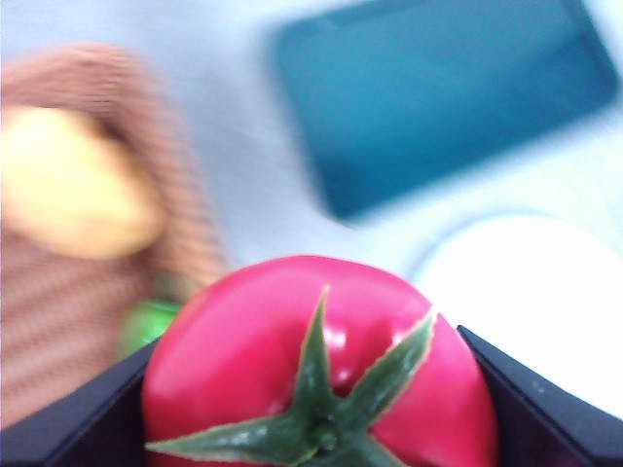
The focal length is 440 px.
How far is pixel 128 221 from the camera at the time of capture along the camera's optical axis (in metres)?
0.24

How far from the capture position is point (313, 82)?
1.063 ft

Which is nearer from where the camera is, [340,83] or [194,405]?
[194,405]

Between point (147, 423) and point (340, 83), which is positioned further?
point (340, 83)

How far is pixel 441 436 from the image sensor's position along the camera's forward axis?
0.08 m

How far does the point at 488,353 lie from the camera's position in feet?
0.33

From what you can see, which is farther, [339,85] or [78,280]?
[339,85]

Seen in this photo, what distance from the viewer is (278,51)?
1.063 feet

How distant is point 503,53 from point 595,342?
228 millimetres

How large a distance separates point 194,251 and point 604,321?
11.56 inches

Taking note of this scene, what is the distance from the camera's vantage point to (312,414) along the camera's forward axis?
0.08 metres

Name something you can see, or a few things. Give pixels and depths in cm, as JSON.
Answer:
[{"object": "tomato", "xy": [322, 360], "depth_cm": 7.7}]

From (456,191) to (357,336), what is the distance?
267 mm

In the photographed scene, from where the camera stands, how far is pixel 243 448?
0.241 ft

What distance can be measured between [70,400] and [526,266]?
12.15 inches

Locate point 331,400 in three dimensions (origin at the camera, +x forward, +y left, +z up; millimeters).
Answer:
(78, -2, -29)

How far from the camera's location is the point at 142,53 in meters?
0.31

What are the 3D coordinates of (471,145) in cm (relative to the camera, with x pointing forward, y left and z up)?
(33.2, -11.4, 6.6)
